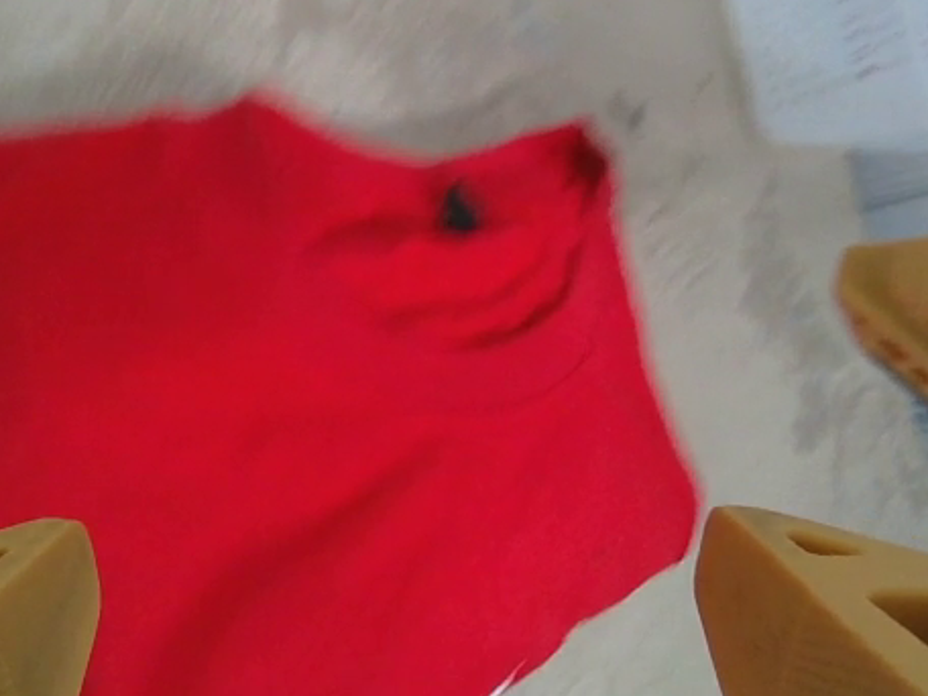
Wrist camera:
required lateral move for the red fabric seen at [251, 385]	left
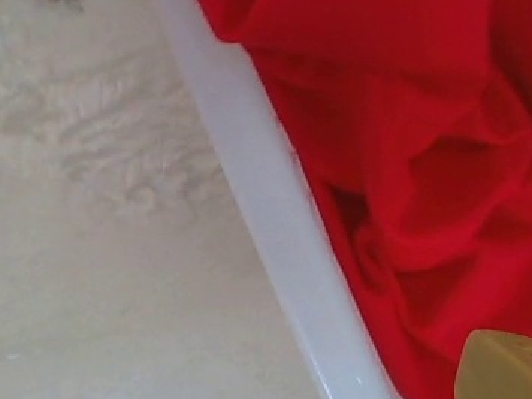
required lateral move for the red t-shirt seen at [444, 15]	right
